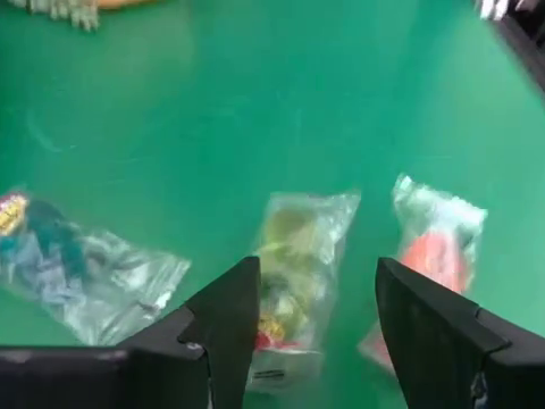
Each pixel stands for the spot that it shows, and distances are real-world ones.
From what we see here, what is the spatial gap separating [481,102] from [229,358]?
21.7 cm

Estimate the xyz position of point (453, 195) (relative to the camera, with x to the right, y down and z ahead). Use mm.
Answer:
(80, -4, 162)

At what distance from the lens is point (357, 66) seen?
0.23 metres

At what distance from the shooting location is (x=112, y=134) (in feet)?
0.56

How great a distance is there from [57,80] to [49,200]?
90 mm

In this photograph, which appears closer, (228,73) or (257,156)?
(257,156)

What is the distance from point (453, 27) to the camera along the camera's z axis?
0.29 metres

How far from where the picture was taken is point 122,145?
166 millimetres

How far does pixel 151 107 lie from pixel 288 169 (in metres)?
0.08

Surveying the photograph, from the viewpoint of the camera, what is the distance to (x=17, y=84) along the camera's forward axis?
7.55 inches

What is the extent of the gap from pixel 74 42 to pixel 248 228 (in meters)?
0.18

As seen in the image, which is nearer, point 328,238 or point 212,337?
point 212,337

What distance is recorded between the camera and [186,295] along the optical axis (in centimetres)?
11.9

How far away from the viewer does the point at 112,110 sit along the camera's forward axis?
183 millimetres

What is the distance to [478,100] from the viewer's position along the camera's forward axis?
21.9cm

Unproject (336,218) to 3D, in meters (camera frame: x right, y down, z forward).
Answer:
(0.024, 0.005, 0.136)

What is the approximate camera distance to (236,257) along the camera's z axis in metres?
0.13

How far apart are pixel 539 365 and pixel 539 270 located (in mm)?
115

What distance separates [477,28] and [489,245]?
9.04 inches

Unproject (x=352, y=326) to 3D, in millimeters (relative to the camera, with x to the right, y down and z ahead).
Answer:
(25, 39, 116)

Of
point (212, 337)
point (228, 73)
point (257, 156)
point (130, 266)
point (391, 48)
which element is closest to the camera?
point (212, 337)

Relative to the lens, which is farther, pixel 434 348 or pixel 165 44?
pixel 165 44

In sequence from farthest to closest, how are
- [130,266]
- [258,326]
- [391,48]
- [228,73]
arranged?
[391,48] → [228,73] → [130,266] → [258,326]
